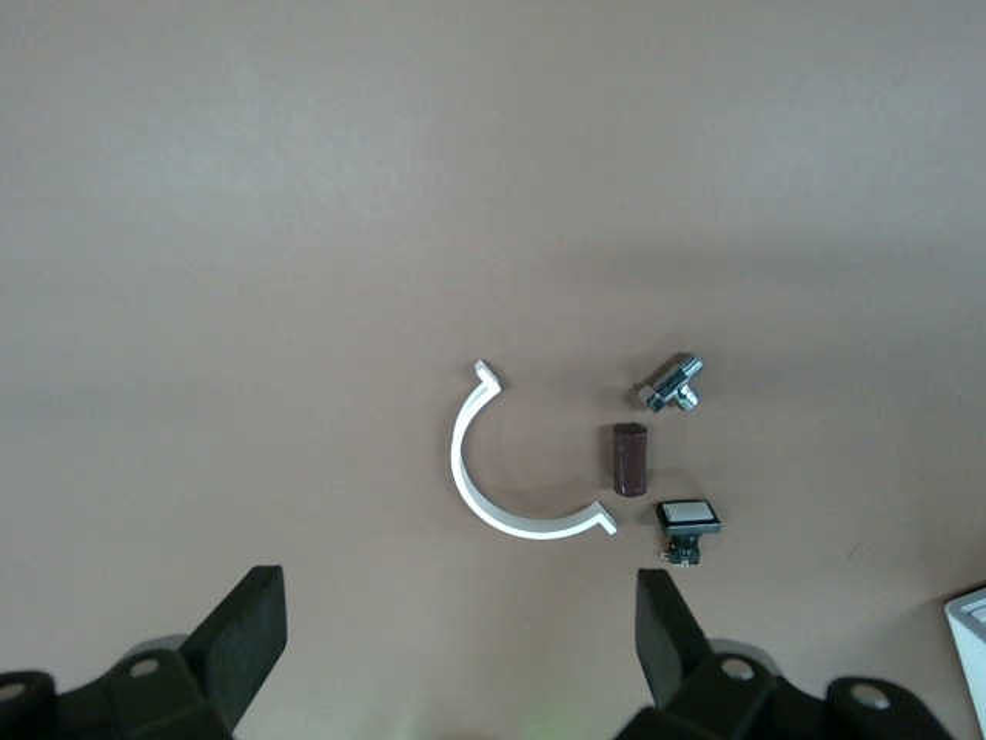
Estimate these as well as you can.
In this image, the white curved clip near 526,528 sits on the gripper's right.
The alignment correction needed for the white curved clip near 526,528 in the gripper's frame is 3.6 centimeters to the right and 11.2 centimeters down.
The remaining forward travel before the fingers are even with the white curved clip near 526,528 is 38.3 centimeters.
